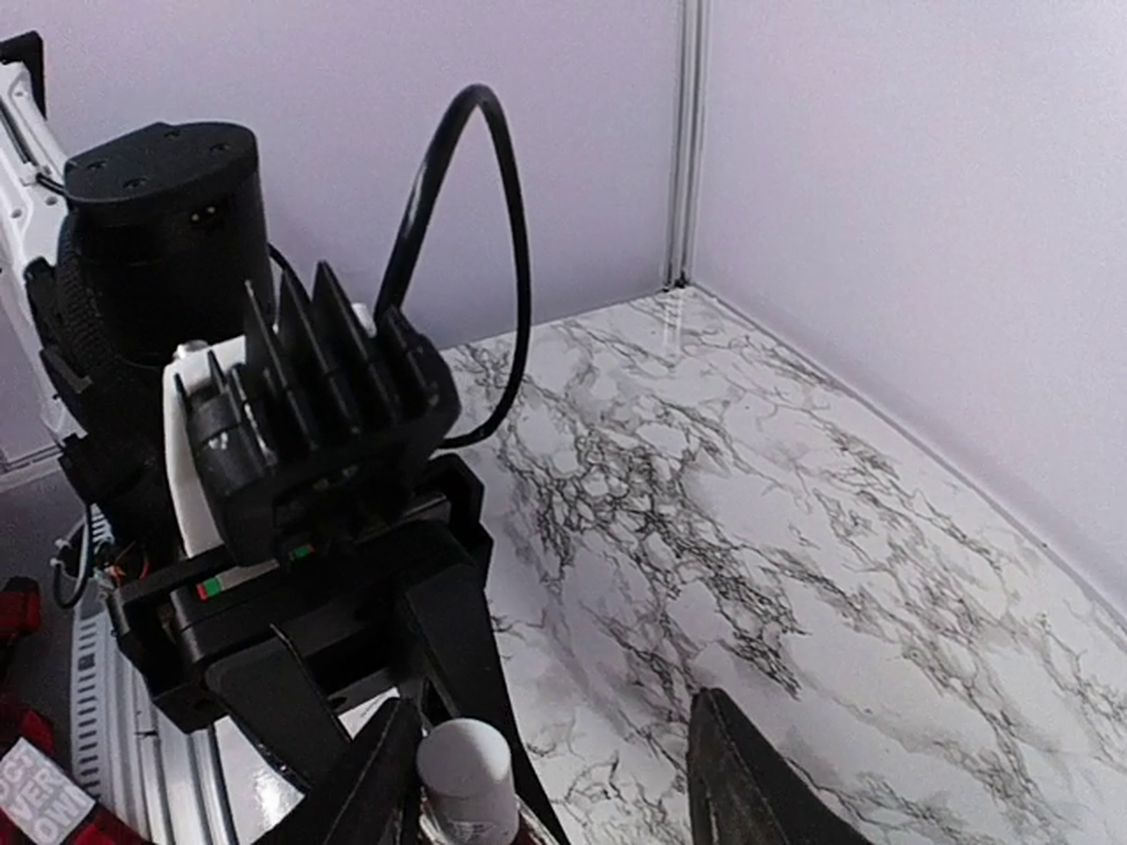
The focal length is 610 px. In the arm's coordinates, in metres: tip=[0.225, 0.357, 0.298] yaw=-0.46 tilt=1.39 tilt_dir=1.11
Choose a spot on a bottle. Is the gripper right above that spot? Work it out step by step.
Bottle: at (464, 761)
Going straight down, the gripper lands at: (555, 789)
Gap right in the picture ≈ -0.015 m
Gap up in the picture ≈ -0.008 m (measured parallel to the ground, though from here the point appears above the landing spot)
Picture right, in the arm's axes = (cos(yaw), sin(yaw)) = (cos(-0.46), sin(-0.46)) = (0.896, -0.444)
Picture up, in the arm's axes = (-sin(yaw), cos(yaw)) = (0.444, 0.896)
Move = gap right × picture right + gap up × picture up = -0.015 × (0.896, -0.444) + (-0.008) × (0.444, 0.896) = (-0.017, -0.001) m
New position = tip + move = (0.225, 0.357) + (-0.017, -0.001) = (0.208, 0.356) m
Distance to move = √((-0.017)² + (-0.001)²) = 0.017 m
Lined up (within 0.02 m)? 0.017 < 0.02, so yes
